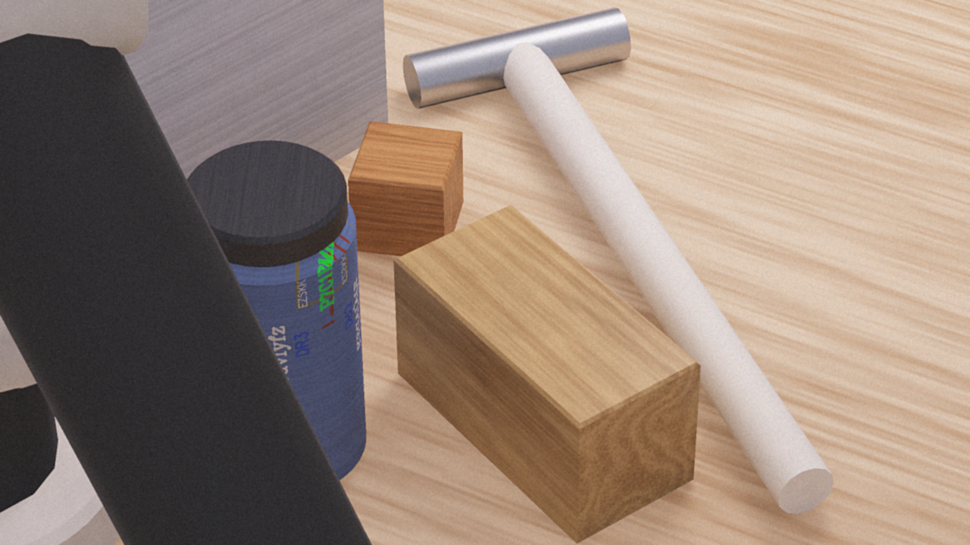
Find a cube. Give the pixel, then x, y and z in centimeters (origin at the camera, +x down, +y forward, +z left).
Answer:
(405, 187), at (-3.8, 118.6, 3.5)

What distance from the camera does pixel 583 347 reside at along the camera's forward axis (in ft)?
3.503

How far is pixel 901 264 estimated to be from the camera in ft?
3.965

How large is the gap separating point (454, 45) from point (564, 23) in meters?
0.056

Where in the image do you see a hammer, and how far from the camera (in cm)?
[628,224], 119.4 cm

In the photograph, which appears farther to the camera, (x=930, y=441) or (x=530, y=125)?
(x=530, y=125)

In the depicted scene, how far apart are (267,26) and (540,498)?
0.256 meters

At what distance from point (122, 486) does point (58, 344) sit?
0.168 ft

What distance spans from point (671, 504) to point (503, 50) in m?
0.293

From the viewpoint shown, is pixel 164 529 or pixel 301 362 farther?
pixel 301 362

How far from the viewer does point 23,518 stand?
3.421 feet

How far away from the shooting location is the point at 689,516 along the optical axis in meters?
1.090

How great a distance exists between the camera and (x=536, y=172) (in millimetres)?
1261

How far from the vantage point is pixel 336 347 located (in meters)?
1.052

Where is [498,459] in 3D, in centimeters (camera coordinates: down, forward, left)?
(7.7, 110.5, -0.5)

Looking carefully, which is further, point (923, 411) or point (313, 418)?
point (923, 411)

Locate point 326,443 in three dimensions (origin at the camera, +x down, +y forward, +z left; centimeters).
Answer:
(6.9, 107.9, 6.4)

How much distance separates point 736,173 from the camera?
1259 mm

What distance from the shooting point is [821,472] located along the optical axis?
107.8cm
